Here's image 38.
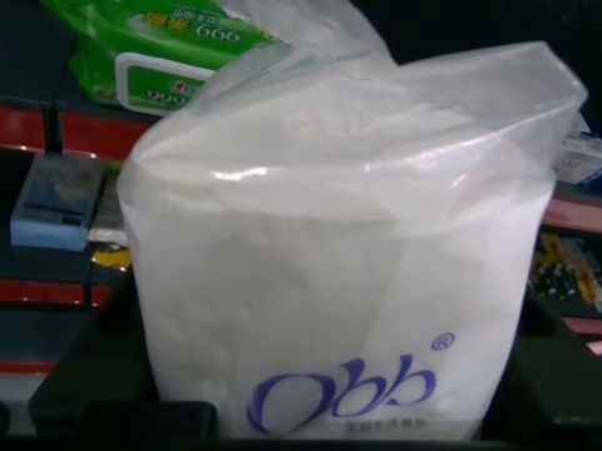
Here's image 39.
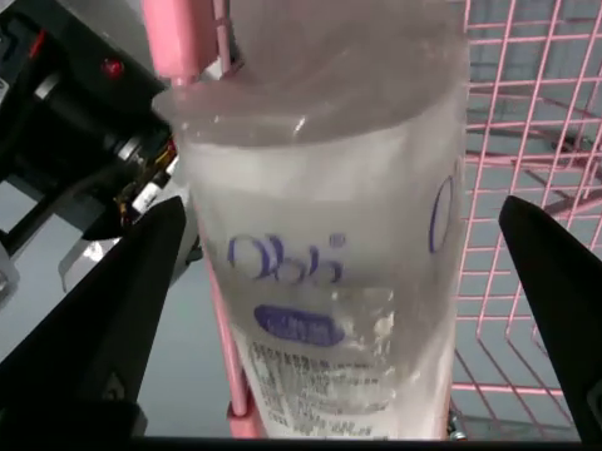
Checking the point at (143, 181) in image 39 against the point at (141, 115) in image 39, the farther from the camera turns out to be the point at (143, 181) in image 39.
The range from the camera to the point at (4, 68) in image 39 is 0.64 m.
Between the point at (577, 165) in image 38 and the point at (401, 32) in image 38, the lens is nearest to the point at (577, 165) in image 38.
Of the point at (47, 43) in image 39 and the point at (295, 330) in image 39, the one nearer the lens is the point at (295, 330) in image 39.
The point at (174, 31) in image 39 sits 0.12 m from the camera.
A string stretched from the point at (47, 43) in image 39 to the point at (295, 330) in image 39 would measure 0.69 m.
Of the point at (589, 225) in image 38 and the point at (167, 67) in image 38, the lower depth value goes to the point at (167, 67) in image 38.
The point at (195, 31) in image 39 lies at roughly 0.12 m from the camera.
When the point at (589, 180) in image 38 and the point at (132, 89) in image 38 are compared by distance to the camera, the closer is the point at (132, 89) in image 38.
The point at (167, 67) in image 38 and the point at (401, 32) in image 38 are 0.47 m apart.
